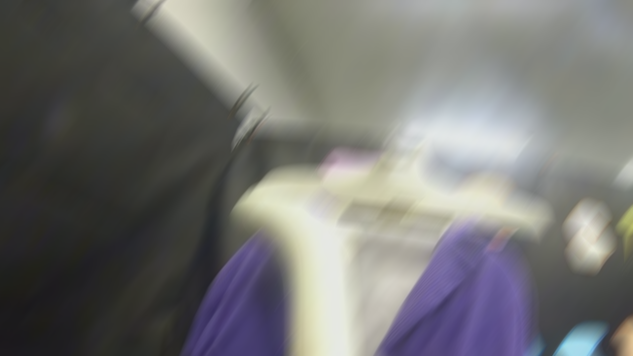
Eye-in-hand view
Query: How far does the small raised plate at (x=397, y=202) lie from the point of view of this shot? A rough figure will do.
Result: 37 centimeters
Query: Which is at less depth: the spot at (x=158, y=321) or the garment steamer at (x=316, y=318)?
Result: the garment steamer at (x=316, y=318)
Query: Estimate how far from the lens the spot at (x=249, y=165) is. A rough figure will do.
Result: 125 centimeters
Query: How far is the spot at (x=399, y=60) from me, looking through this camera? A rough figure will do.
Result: 257 centimeters
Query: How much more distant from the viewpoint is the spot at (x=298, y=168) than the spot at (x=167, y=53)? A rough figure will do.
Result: 26 centimeters
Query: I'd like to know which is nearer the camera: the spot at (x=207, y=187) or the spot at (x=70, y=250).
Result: the spot at (x=70, y=250)
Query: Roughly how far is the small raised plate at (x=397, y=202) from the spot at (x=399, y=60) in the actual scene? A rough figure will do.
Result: 259 centimeters
